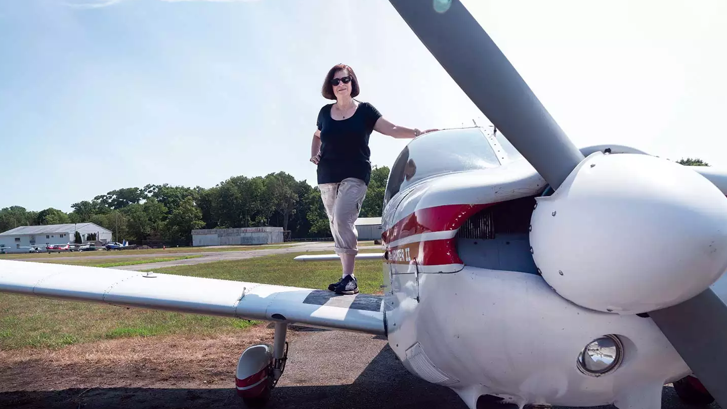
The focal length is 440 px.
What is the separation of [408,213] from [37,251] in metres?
79.5

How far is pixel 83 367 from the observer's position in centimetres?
495

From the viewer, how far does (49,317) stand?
7.95 metres

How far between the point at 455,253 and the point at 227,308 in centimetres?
249

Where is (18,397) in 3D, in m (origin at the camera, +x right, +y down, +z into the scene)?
(-3.14, 1.75, 3.96)

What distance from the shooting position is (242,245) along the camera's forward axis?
58391 millimetres

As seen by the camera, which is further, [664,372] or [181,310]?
[181,310]

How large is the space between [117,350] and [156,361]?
0.88 metres

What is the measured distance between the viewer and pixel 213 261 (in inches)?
884

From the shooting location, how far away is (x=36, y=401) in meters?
3.88

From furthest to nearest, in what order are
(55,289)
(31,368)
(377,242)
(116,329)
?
(377,242)
(116,329)
(31,368)
(55,289)

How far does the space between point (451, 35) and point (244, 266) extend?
56.1ft

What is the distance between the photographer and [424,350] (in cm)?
213

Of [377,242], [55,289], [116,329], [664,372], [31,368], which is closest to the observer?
[664,372]

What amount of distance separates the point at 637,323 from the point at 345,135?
2573 mm

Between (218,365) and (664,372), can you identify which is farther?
(218,365)

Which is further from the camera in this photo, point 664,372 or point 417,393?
point 417,393

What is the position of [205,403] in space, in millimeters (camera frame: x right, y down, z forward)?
(-1407, 1773, 3893)

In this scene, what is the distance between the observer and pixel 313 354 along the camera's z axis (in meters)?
5.52

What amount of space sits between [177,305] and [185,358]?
1880mm

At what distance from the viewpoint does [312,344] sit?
602cm

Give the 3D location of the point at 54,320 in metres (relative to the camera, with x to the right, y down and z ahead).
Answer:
(-5.35, 2.02, 7.58)

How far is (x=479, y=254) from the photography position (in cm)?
186
